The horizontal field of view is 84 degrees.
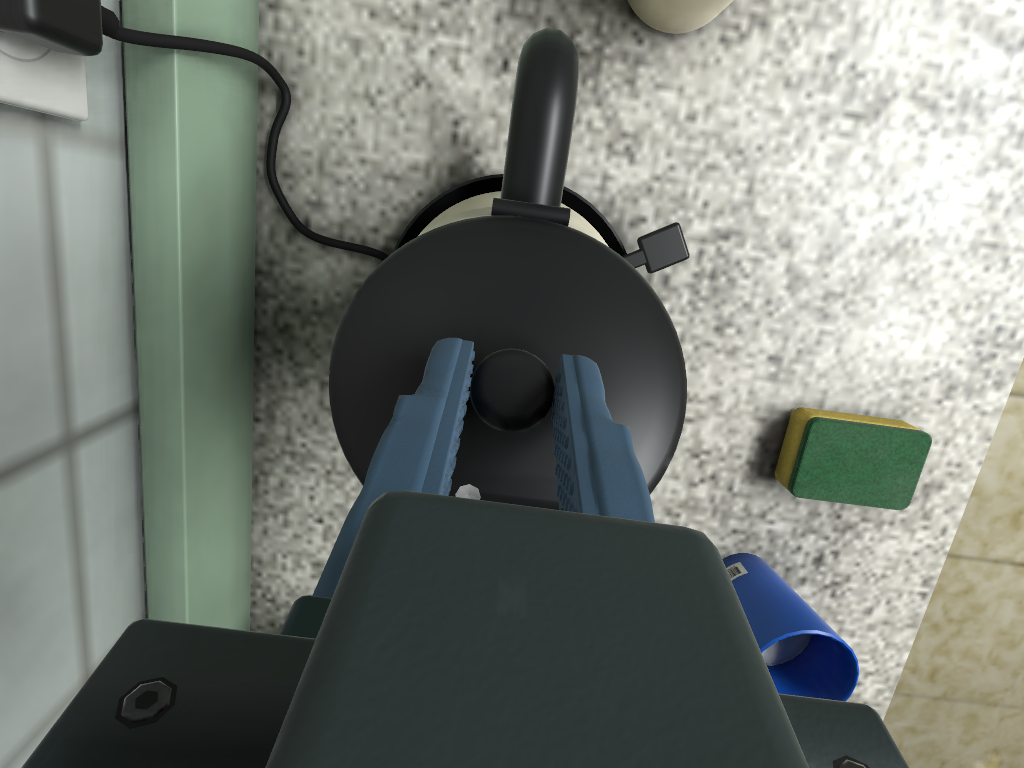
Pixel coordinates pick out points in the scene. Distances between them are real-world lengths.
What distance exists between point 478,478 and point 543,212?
98mm

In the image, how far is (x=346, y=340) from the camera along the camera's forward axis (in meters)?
0.18

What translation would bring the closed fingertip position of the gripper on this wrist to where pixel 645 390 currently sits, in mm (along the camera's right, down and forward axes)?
(42, 5, 15)

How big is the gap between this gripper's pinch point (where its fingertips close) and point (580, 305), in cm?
3.7

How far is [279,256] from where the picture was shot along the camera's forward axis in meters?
0.42

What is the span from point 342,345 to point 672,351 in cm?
10.8

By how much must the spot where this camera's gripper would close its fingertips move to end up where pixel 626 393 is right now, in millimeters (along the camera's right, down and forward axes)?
(36, 6, 13)

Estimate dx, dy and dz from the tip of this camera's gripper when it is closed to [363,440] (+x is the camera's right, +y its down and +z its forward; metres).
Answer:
(-0.046, 0.021, 0.005)

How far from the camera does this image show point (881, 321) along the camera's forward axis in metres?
0.43

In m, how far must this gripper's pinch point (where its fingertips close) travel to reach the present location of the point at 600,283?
0.05

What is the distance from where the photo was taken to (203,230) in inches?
13.55

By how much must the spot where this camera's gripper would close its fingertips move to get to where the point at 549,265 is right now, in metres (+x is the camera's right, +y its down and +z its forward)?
(0.012, -0.037, 0.025)

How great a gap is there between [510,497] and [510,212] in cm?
10.1

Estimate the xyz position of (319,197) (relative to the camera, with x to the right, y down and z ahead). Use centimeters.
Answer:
(-13.8, -13.4, 41.0)

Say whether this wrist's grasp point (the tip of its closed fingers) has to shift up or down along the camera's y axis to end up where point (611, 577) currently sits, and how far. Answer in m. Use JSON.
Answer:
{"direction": "down", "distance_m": 0.018}

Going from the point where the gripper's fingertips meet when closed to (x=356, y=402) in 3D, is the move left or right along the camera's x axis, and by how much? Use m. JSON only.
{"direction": "left", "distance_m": 0.049}

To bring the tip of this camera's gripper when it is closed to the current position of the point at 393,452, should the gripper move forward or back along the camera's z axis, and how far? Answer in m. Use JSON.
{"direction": "back", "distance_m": 0.060}

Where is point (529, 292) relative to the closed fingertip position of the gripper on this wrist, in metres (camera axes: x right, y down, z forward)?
(0.005, -0.027, 0.020)

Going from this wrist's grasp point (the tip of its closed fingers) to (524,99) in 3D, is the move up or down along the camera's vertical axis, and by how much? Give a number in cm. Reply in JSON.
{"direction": "up", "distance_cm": 10.0}

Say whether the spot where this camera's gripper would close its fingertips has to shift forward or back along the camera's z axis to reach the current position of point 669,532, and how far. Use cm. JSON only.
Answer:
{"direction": "back", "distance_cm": 11.9}
